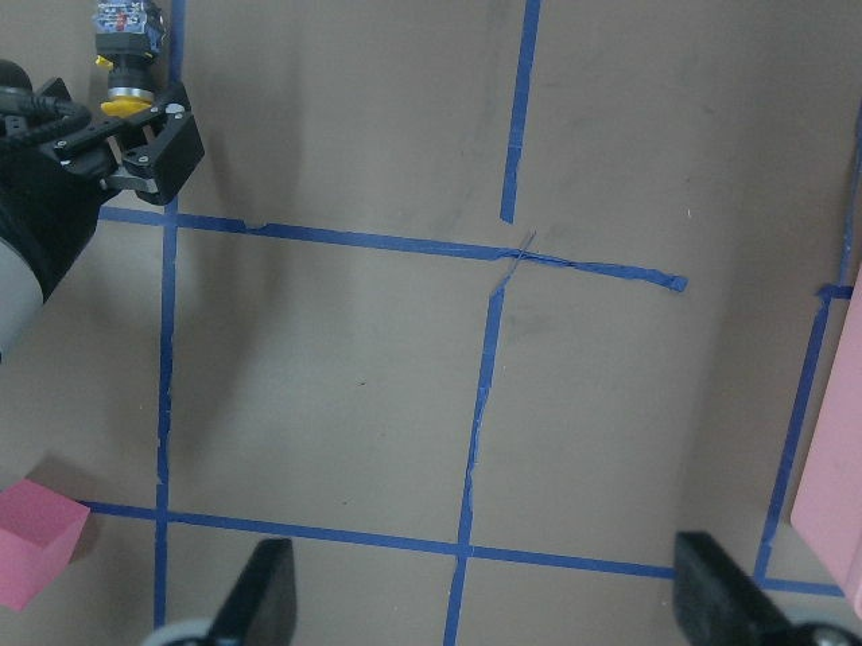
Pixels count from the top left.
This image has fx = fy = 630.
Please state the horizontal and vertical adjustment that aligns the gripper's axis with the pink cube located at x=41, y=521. left: 30.9 centimeters, then down: 12.1 centimeters
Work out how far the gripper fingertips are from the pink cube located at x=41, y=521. 44.1 centimeters
